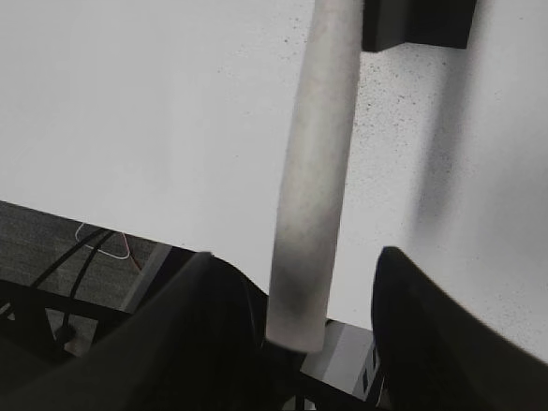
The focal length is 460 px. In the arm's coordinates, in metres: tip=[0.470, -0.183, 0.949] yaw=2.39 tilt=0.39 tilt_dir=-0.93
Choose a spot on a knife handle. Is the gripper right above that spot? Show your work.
Knife handle: pixel (318, 152)
Spot straight below the gripper: (310, 268)
Offset right in the image ≈ 0.000 m
Offset up in the image ≈ 0.033 m
Image right, in the arm's axes = (cos(yaw), sin(yaw)) = (cos(2.39), sin(2.39)) = (-0.731, 0.683)
Image up, in the arm's axes = (-sin(yaw), cos(yaw)) = (-0.683, -0.731)
Move = offset right × image right + offset up × image up = 0.000 × (-0.731, 0.683) + 0.033 × (-0.683, -0.731) = (-0.023, -0.024) m
Goal = tip + move = (0.470, -0.183) + (-0.023, -0.024) = (0.447, -0.207) m
Distance to move = √((-0.023)² + (-0.024)²) = 0.033 m
Lined up (within 0.02 m)? 0.033 ≥ 0.02, so no
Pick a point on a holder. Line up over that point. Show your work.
Holder: pixel (417, 15)
Spot straight below the gripper: (310, 268)
Offset right in the image ≈ 0.004 m
Offset up in the image ≈ 0.067 m
Image right, in the arm's axes = (cos(yaw), sin(yaw)) = (cos(2.39), sin(2.39)) = (-0.731, 0.683)
Image up, in the arm's axes = (-sin(yaw), cos(yaw)) = (-0.683, -0.731)
Move = offset right × image right + offset up × image up = 0.004 × (-0.731, 0.683) + 0.067 × (-0.683, -0.731) = (-0.049, -0.046) m
Goal = tip + move = (0.470, -0.183) + (-0.049, -0.046) = (0.421, -0.229) m
Distance to move = √((-0.049)² + (-0.046)²) = 0.067 m
Lined up before moving (within 0.02 m)? 0.067 ≥ 0.02, so no
